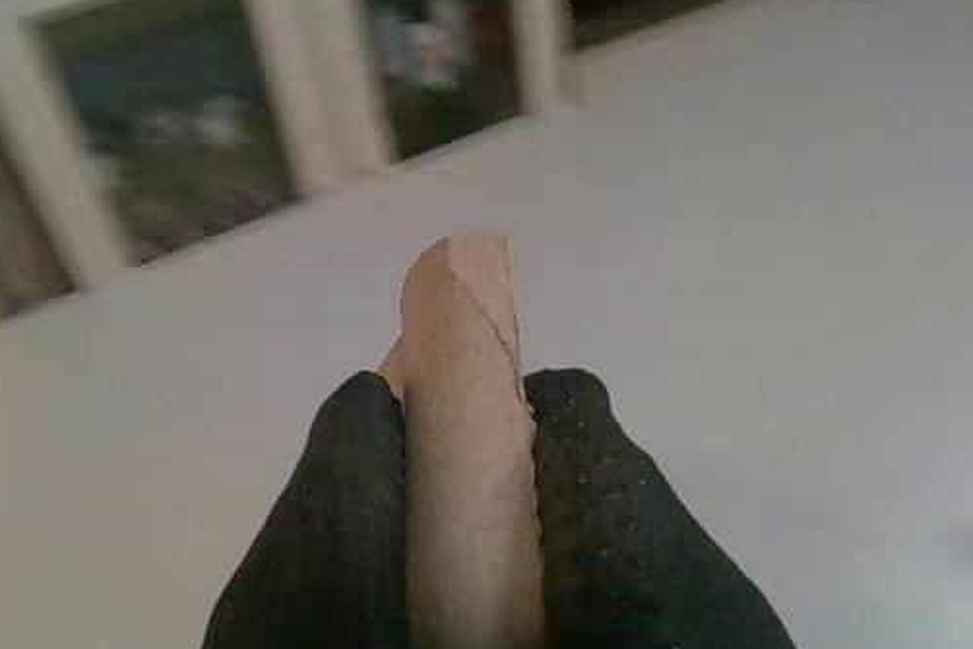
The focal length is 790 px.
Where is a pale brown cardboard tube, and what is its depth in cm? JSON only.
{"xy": [473, 535], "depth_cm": 7.1}
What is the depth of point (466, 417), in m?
0.082
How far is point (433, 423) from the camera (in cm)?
8.3
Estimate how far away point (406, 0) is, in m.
0.916
